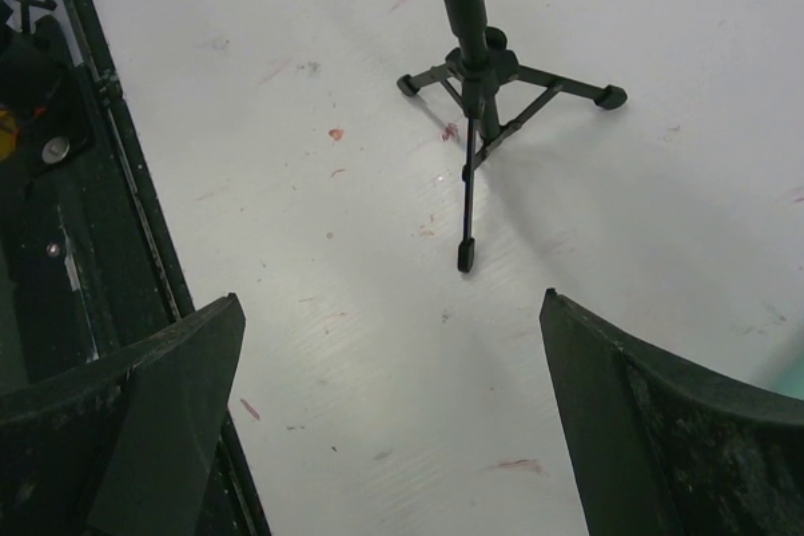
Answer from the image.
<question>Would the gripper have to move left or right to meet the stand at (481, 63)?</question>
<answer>right</answer>
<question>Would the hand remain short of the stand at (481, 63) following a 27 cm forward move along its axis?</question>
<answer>No.</answer>
